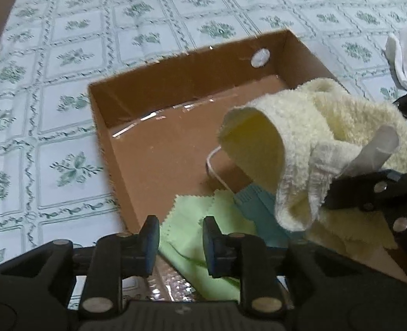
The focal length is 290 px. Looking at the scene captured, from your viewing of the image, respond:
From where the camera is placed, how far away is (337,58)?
0.350 m

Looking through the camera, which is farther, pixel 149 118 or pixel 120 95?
pixel 149 118

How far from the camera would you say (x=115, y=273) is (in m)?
0.074

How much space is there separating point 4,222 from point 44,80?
0.185 m

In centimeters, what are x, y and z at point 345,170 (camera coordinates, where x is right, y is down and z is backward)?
(7.1, 0.3, -13.0)

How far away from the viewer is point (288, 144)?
13.7cm

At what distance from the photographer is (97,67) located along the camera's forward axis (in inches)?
12.86

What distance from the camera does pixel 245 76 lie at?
0.303 m

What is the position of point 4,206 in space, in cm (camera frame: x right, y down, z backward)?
(-19.2, 4.2, -23.1)

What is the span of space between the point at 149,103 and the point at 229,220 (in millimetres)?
135

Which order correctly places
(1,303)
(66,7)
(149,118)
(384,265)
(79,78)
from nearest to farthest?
(1,303) → (384,265) → (149,118) → (79,78) → (66,7)

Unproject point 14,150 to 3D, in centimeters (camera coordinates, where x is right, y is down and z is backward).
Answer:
(-20.1, -1.4, -26.1)

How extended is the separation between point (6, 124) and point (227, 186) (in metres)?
0.258

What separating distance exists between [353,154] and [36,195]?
0.259m

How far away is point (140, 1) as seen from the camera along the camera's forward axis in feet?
1.336

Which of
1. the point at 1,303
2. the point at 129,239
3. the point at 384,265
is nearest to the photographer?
the point at 1,303

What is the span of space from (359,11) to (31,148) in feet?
1.866

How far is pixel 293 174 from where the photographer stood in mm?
142

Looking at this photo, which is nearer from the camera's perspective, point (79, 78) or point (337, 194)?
point (337, 194)

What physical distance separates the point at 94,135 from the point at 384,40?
47.0 centimetres

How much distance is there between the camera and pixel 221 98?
29.8 cm

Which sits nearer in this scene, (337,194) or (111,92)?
(337,194)

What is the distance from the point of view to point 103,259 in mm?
81
